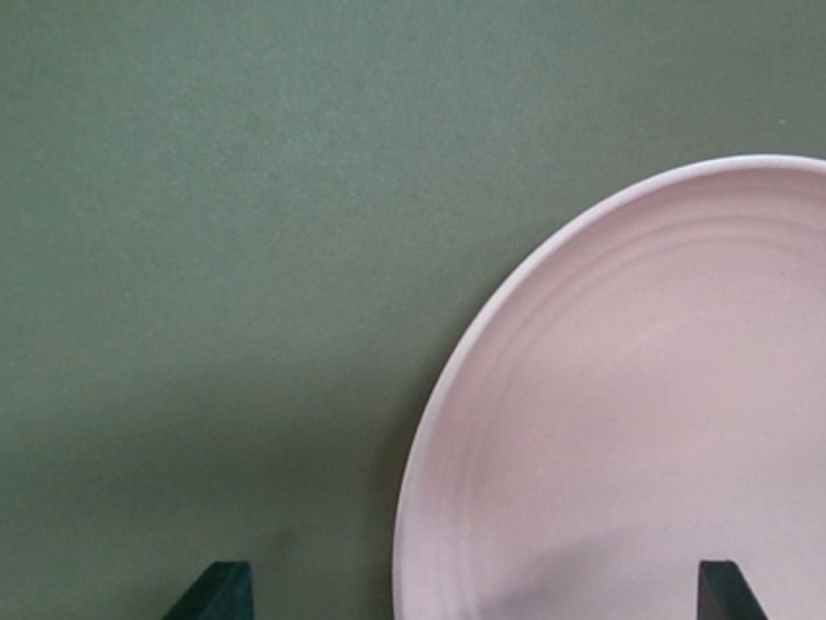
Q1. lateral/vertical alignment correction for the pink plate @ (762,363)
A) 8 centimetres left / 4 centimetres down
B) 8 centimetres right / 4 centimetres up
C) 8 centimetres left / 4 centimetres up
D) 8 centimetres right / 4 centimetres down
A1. B

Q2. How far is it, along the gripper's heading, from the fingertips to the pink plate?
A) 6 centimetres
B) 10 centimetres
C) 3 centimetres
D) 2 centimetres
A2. A

